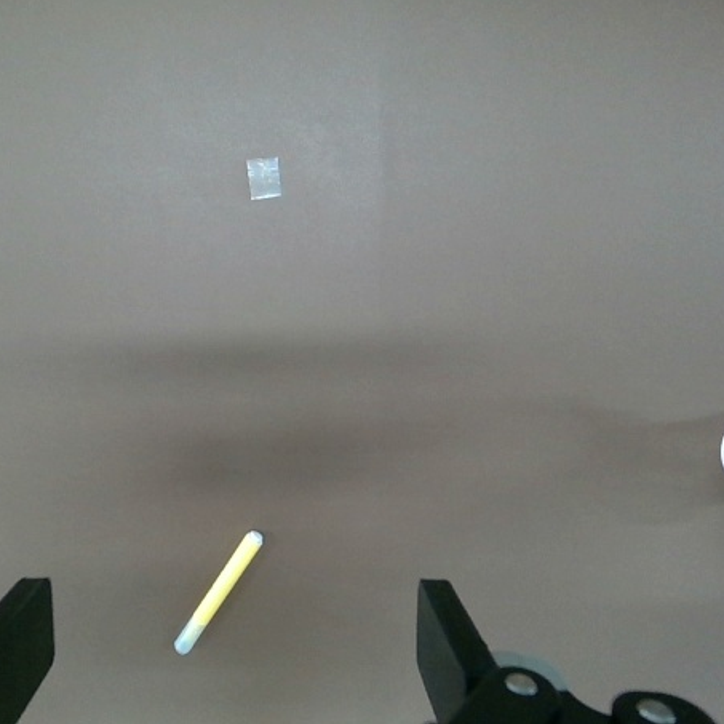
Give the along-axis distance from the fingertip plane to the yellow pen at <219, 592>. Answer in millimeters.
362
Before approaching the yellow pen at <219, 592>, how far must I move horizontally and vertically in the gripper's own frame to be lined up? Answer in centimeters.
left: 3.9 and down: 17.3
